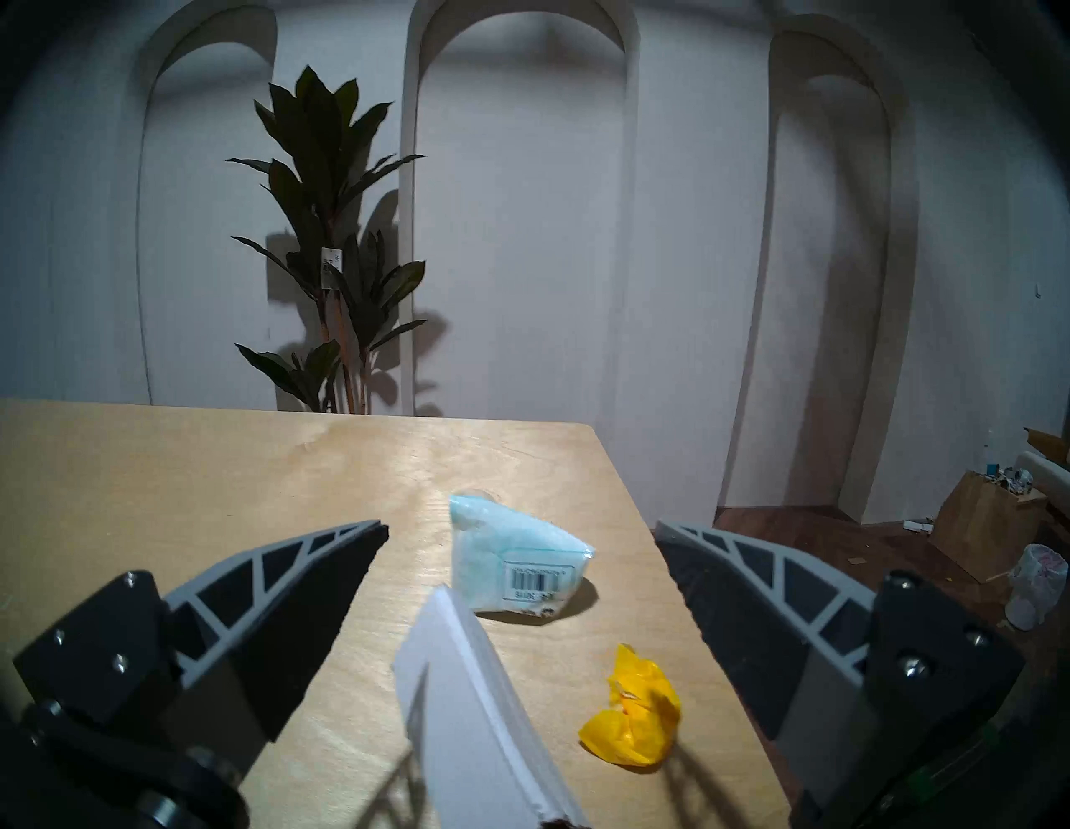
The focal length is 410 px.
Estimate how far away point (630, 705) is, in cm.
15.3
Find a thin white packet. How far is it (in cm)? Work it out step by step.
Location: (518, 562)
Opposite edges: (452, 544), (575, 592)
Size in the image = √((575 - 452)² + (592 - 544)²) = 132 px
Real size ≈ 7.3 cm
Depth = focal length · real size / size in the image = 410 · 7.3 / 132 = 22.7 cm
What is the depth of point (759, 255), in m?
1.369
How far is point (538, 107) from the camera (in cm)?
141.6
